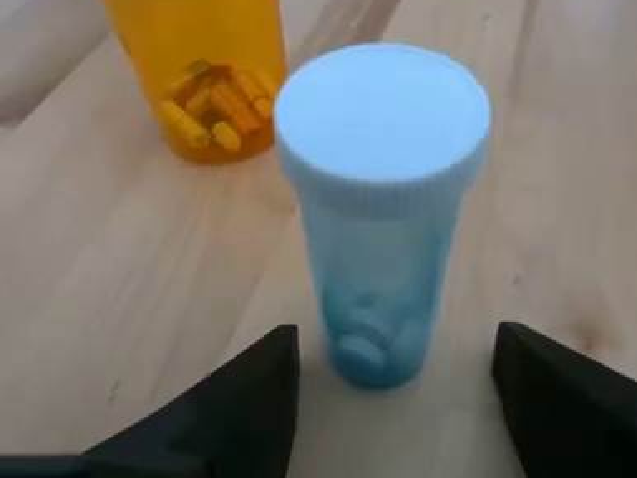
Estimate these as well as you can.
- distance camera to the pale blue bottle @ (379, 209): 6.0 centimetres
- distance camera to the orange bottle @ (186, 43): 12.1 centimetres
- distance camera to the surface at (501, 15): 18.3 centimetres
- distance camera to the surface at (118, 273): 12.9 centimetres
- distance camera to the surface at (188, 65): 12.6 centimetres
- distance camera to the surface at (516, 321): 11.2 centimetres
